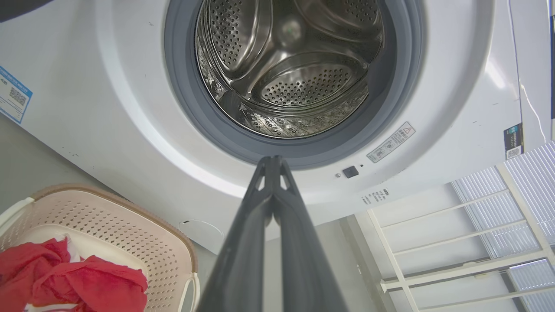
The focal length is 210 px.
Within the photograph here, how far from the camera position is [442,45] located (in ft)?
0.82

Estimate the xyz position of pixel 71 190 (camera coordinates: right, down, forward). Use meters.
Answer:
(-0.314, 0.060, 0.320)

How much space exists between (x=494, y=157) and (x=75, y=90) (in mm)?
660

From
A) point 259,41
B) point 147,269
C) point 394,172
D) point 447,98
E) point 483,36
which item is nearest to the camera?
point 483,36

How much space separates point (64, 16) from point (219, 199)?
361mm

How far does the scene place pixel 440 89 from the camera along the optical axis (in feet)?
0.92

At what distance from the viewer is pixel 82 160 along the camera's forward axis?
0.42 metres

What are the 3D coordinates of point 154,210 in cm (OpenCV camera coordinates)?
(-28.3, 14.1, 49.9)

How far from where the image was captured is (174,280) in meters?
0.42

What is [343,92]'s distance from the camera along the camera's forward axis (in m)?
0.70

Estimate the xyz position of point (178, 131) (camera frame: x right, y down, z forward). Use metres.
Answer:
(-0.168, -0.034, 0.371)

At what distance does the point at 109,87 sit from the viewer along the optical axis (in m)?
0.31

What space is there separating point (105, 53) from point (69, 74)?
78 millimetres

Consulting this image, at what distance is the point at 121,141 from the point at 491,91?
1.852ft

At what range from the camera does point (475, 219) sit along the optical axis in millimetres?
1881

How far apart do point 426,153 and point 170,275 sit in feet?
1.73

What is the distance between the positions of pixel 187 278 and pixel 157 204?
173 mm

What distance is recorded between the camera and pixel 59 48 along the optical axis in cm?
28.0

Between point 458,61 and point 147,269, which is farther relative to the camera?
point 147,269

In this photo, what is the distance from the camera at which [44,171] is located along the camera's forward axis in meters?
0.41

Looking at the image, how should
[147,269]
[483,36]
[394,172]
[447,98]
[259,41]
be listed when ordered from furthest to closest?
[259,41] → [147,269] → [394,172] → [447,98] → [483,36]

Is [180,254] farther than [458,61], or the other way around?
[180,254]
